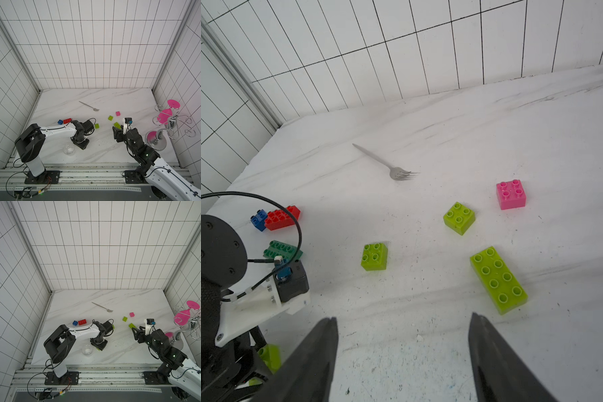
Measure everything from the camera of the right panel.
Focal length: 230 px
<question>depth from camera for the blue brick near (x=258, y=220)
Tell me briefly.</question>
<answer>Roughly 18.2in.</answer>
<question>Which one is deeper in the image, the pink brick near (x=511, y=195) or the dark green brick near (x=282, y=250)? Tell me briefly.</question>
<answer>Farther: the dark green brick</answer>
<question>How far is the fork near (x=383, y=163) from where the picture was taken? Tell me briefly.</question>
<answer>18.6in, roughly.</answer>
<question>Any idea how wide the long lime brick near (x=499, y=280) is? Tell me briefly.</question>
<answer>Somewhere near 1.3in.</answer>
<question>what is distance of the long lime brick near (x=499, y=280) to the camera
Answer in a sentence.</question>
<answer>The depth is 9.9in.</answer>
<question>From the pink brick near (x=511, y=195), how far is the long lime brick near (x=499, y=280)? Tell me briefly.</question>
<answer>Roughly 4.6in.</answer>
